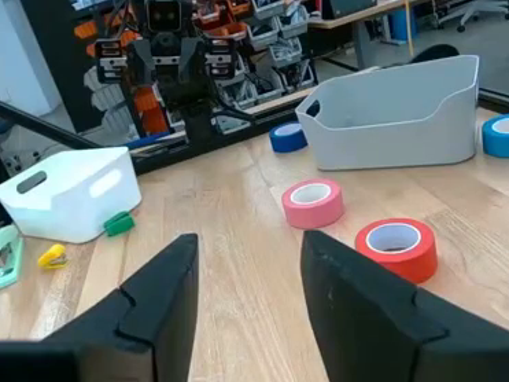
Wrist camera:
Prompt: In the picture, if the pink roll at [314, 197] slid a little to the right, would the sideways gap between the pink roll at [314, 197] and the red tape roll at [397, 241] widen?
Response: no

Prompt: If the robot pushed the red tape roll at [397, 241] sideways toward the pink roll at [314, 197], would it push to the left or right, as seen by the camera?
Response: left

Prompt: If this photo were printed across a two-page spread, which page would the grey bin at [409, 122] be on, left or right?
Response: right

